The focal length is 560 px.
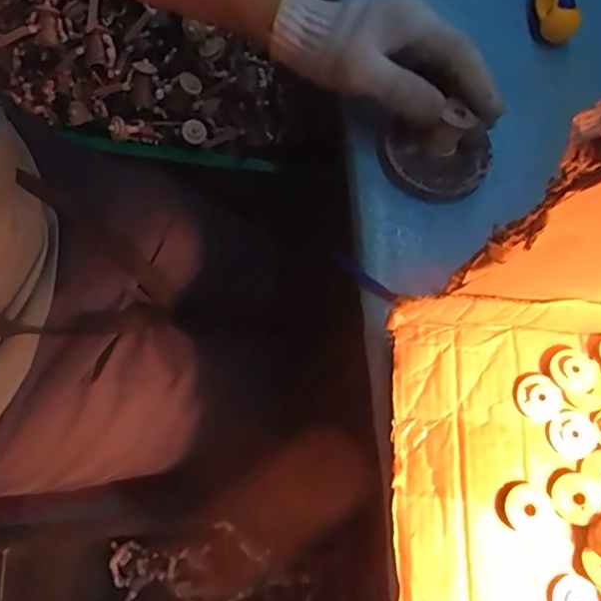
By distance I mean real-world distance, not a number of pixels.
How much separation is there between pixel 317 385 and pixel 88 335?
283mm

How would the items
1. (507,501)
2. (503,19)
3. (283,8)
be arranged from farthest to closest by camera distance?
(503,19), (283,8), (507,501)

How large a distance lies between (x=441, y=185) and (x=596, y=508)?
0.224 m

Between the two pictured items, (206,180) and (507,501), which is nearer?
(507,501)

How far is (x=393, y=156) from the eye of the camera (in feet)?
1.332

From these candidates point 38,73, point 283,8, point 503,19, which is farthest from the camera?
point 38,73

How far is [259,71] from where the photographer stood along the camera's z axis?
1.984 ft

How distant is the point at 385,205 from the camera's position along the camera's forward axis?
411 millimetres

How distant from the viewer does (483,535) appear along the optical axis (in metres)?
0.330

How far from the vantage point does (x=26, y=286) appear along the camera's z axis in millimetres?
422

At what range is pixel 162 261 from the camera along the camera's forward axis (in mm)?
544

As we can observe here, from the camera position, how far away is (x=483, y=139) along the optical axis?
1.361 feet

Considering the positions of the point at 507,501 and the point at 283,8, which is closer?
the point at 507,501

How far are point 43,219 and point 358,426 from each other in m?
0.388

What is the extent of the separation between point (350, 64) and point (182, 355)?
287mm

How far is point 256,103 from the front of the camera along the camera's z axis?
61.2cm

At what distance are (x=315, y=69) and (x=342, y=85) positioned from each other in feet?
0.086

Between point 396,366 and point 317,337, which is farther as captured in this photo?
point 317,337

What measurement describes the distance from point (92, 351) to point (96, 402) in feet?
0.146

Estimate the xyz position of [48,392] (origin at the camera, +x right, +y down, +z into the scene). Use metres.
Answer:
(-0.203, 0.074, 0.444)

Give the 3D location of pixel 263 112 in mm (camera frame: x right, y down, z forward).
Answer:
(-42, -211, 619)

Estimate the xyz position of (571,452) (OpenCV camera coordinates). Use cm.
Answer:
(16.2, 9.1, 34.4)

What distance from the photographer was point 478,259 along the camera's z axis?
0.293 metres
